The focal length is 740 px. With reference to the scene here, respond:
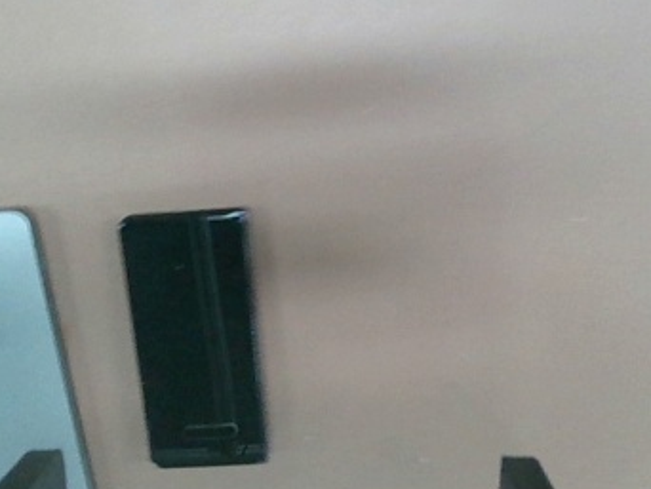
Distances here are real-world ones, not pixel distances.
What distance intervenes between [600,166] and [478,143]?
7.1cm

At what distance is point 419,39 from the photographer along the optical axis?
0.387 meters

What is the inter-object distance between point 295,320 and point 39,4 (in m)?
0.223

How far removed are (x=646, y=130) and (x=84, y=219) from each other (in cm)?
31.9

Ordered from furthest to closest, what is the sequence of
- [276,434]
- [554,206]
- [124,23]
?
[276,434]
[554,206]
[124,23]

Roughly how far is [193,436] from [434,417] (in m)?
0.147

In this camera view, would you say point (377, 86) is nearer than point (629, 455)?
Yes

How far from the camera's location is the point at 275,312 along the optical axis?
436 millimetres

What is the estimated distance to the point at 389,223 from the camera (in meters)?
0.419

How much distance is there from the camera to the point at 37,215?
416mm

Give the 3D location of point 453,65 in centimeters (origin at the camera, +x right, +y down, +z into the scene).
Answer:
(6.9, -9.7, 39.2)

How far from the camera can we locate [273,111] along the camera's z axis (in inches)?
15.70

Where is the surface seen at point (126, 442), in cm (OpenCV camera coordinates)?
(-12.2, 12.1, 46.2)

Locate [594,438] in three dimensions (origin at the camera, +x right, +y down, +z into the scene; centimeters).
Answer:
(16.9, 12.2, 46.4)

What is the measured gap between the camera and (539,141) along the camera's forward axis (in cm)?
40.5

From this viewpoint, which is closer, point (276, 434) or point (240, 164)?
point (240, 164)

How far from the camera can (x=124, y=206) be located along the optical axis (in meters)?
0.415

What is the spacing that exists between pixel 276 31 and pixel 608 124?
0.189 m

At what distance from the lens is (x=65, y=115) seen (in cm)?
39.8

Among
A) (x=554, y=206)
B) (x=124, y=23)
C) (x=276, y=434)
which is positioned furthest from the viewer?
(x=276, y=434)

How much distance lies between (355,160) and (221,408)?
0.549 ft

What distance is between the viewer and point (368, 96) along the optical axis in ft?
1.301

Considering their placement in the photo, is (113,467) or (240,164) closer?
(240,164)
